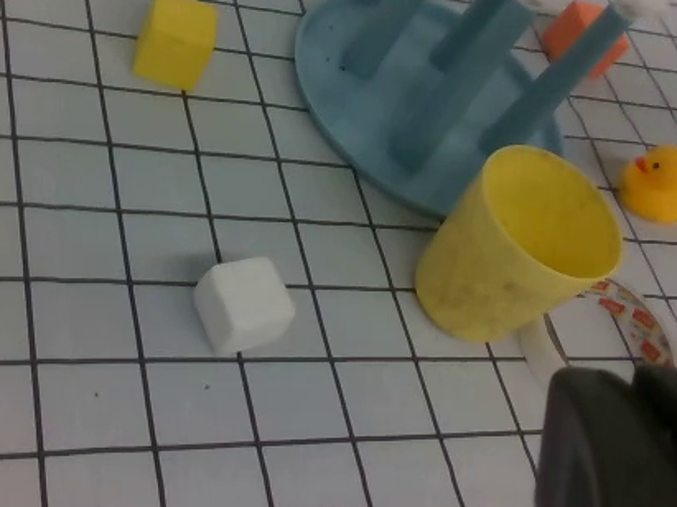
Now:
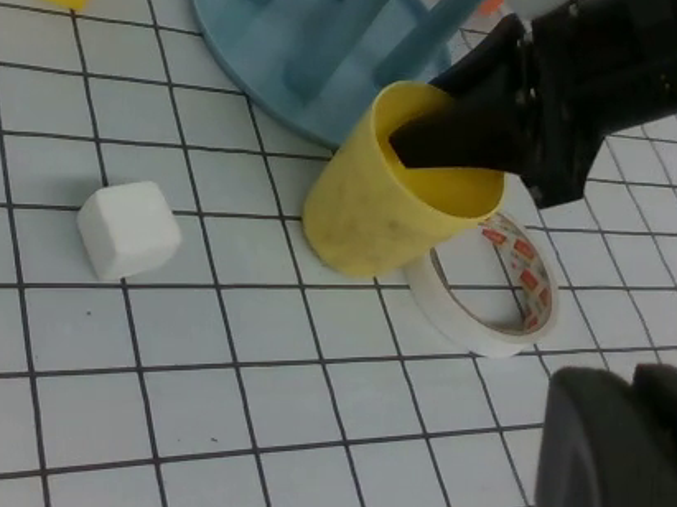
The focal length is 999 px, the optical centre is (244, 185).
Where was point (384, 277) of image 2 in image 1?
[499, 347]
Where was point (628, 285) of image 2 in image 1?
out of view
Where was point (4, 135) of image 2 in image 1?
[122, 214]
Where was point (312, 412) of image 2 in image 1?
[431, 488]
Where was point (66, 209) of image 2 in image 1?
[183, 285]
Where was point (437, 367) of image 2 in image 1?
hidden
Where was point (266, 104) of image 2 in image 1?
[372, 176]
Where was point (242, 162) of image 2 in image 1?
[351, 234]
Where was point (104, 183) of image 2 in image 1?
[218, 259]
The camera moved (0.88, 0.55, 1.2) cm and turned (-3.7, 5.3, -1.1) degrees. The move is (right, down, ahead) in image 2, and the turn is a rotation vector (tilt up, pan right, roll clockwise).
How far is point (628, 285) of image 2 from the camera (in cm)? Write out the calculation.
Match in image 1: out of view, so can't triangulate
Estimated depth ≈ 68.8 cm
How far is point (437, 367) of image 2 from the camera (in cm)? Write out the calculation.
Match in image 1: hidden, so can't triangulate
Estimated depth ≈ 56.1 cm
